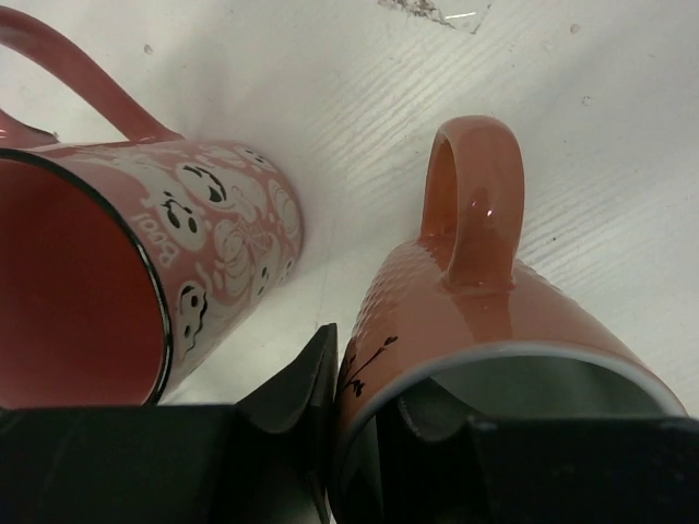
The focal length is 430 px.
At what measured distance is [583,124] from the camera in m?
0.184

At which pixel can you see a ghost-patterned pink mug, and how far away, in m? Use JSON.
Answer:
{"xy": [220, 239], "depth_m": 0.135}

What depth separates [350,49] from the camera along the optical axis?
0.630 feet

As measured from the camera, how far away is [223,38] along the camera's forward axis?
20.1 cm

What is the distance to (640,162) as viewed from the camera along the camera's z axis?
0.184 m

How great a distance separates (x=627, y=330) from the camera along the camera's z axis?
0.680 ft

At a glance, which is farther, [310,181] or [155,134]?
[310,181]

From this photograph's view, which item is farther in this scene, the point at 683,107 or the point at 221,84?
the point at 221,84

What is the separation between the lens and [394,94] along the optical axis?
0.636ft

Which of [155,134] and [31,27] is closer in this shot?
[31,27]

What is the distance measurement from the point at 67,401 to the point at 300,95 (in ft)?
0.512

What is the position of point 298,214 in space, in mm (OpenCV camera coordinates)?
(-30, -27, 215)

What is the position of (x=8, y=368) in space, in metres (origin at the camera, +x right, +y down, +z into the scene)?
(-0.111, 0.032, 0.134)

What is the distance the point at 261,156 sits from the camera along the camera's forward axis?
20.7cm

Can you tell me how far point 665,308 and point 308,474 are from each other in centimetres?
20.3

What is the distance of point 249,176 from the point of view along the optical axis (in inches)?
6.85

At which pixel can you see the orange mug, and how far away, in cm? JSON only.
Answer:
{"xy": [481, 306], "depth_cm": 9.2}

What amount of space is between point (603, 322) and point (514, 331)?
0.154 meters
